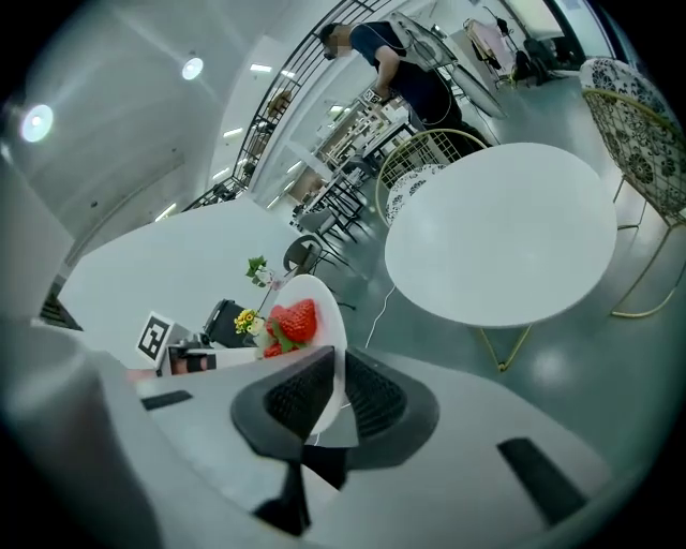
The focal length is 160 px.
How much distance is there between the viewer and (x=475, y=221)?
251 millimetres

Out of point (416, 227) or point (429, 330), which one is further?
point (429, 330)

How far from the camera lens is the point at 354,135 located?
360.5 centimetres

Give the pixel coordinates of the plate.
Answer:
(321, 328)

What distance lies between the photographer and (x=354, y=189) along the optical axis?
3.40 metres

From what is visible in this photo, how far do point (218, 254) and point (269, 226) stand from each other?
130.7 centimetres

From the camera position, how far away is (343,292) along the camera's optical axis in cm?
177.4

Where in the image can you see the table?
[504, 234]

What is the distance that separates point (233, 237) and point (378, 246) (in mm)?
2685

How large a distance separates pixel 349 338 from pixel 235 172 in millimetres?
6604

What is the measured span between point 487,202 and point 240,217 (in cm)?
383.4

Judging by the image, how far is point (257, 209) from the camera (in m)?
3.41

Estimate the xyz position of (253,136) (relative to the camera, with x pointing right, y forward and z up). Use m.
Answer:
(-2.806, 3.917, 4.284)

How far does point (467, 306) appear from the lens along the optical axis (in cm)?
18.9

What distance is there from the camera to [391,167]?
75.0cm

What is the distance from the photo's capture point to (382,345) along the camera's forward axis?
1.01 meters

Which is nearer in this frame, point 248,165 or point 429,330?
point 429,330

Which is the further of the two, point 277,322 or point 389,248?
point 389,248

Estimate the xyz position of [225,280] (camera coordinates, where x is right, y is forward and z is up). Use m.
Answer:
(-1.902, 2.338, -0.149)
